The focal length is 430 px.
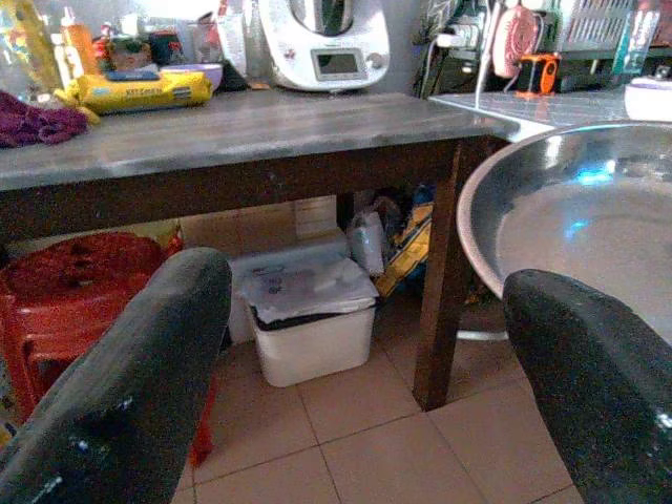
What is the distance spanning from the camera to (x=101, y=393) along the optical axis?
2.30 inches

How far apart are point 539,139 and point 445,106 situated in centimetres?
60.3

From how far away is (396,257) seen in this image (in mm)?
1115

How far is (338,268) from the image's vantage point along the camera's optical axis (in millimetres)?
1094

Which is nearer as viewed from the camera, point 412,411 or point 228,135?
point 228,135

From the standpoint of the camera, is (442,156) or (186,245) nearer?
(442,156)

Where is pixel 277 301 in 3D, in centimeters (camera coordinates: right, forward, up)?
(-14.3, 100.1, -11.9)

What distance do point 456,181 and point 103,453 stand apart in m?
0.72

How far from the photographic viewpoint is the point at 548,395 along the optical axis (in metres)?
0.08

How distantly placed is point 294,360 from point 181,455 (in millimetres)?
1011

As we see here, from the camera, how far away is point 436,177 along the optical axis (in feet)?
2.32

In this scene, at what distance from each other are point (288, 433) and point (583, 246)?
901mm

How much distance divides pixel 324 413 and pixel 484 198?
905 mm

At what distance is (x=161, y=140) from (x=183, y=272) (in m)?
0.58

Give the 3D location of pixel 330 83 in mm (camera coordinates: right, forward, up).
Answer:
(-18, 917, 365)

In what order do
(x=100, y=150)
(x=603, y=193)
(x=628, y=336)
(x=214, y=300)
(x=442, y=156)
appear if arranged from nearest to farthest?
(x=628, y=336)
(x=214, y=300)
(x=603, y=193)
(x=100, y=150)
(x=442, y=156)

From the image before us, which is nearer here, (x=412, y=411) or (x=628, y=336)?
(x=628, y=336)

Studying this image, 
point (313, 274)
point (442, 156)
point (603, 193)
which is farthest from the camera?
point (313, 274)

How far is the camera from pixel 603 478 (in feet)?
0.22

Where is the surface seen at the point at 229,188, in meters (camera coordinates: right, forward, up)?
(-0.151, 0.589, 0.088)

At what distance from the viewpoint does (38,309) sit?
2.250 ft

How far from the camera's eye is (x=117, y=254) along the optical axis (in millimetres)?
836

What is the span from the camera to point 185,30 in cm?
101.2
